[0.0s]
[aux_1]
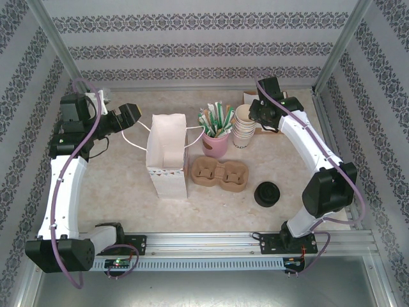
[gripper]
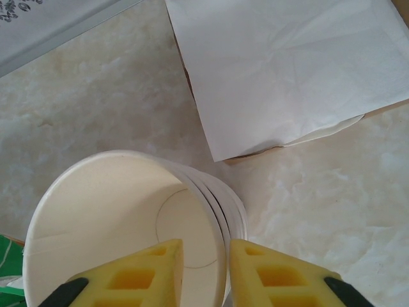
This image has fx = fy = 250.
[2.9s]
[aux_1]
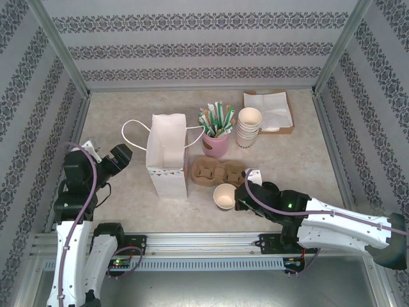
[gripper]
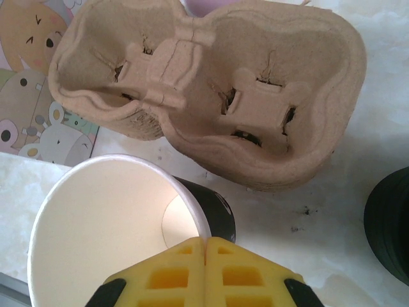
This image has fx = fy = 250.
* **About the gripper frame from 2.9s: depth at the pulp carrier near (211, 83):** 167 millimeters
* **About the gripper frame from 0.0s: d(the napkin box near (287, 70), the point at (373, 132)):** 114 millimeters
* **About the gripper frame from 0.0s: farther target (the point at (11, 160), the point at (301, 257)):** the point at (11, 160)
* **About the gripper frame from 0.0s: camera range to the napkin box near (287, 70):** 254 millimeters
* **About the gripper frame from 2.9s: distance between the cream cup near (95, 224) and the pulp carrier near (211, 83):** 112 millimeters
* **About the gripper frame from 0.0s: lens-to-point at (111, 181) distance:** 127 millimeters
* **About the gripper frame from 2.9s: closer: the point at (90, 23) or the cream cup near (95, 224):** the cream cup near (95, 224)
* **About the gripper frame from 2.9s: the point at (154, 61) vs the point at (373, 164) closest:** the point at (154, 61)
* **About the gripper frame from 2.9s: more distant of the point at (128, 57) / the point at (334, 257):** the point at (128, 57)
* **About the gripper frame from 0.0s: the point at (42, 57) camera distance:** 399 millimeters
